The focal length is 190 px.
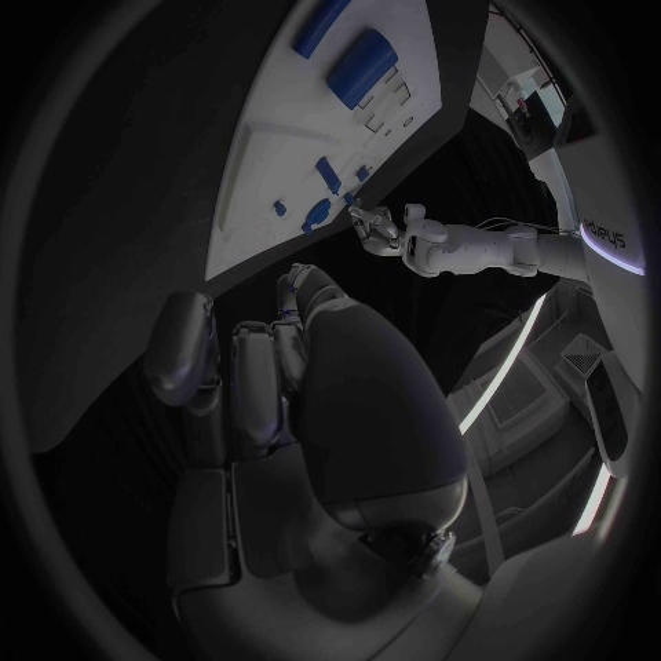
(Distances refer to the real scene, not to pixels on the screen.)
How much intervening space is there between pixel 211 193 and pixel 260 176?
2.09 inches

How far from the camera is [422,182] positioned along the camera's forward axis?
0.886 metres

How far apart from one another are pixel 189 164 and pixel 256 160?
59 millimetres

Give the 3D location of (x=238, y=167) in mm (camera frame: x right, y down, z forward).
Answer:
(-75, -114, 126)

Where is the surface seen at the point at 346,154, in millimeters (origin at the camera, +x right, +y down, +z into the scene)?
(32, -216, 234)

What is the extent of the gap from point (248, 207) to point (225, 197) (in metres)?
0.031

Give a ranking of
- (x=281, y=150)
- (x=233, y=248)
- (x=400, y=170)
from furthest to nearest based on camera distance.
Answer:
1. (x=400, y=170)
2. (x=233, y=248)
3. (x=281, y=150)

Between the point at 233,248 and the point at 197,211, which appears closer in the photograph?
the point at 197,211

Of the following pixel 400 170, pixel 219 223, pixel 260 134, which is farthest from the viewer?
pixel 400 170

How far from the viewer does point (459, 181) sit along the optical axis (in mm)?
868

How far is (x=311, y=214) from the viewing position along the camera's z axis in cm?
34.4

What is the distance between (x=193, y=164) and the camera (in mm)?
105

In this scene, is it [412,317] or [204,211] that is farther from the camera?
[412,317]

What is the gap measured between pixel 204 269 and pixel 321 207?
236 millimetres

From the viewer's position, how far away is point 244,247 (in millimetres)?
272

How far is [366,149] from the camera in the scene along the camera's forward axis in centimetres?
24.6

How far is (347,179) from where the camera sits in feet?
1.021

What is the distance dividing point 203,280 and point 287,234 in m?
0.183

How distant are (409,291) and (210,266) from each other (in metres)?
1.007

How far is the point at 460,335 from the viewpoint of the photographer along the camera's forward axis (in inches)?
39.84

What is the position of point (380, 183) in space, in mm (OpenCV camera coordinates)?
(173, -371, 499)

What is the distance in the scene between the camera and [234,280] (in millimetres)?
359

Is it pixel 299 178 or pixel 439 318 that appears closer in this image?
pixel 299 178
